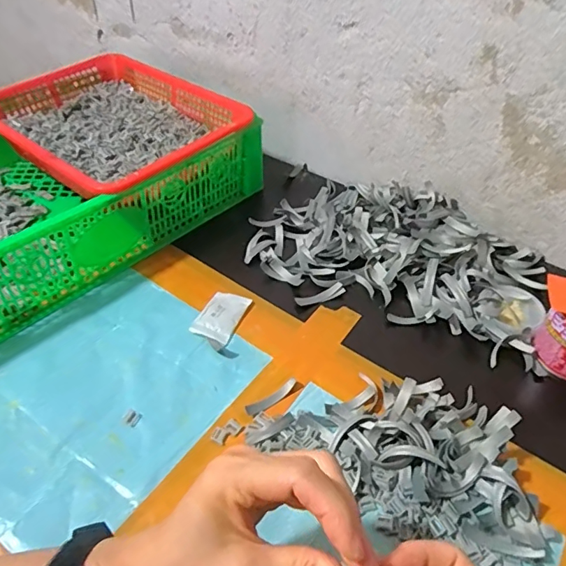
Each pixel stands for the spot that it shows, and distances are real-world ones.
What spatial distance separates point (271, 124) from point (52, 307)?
0.407 m

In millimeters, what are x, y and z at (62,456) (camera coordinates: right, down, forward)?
(-172, 136, 385)

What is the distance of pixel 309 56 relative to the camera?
2.060 feet

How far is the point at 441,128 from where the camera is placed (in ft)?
1.891

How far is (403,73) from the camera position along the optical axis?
1.861 ft

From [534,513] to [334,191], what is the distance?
0.445 meters

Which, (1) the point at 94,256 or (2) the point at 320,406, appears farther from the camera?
(1) the point at 94,256

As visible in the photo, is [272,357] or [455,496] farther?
[272,357]

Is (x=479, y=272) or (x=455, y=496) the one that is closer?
(x=455, y=496)

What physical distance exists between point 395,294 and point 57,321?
0.348m

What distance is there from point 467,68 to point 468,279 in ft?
0.733

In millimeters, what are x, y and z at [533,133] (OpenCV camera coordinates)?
(265, -158, 521)

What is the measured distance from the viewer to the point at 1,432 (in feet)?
1.305

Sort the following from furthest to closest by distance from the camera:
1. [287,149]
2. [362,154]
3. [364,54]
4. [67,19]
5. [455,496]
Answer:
[67,19] → [287,149] → [362,154] → [364,54] → [455,496]

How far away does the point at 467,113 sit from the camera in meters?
0.548

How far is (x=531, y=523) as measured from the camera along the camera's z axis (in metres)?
0.352

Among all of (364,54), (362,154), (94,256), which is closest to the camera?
(94,256)

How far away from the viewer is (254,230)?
60.0cm

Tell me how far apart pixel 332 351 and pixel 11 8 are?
0.993m

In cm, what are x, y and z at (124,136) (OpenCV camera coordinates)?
(-20.9, -19.4, 65.2)

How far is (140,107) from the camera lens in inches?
26.62

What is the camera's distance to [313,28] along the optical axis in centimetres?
60.5

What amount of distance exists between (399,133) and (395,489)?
0.421 meters
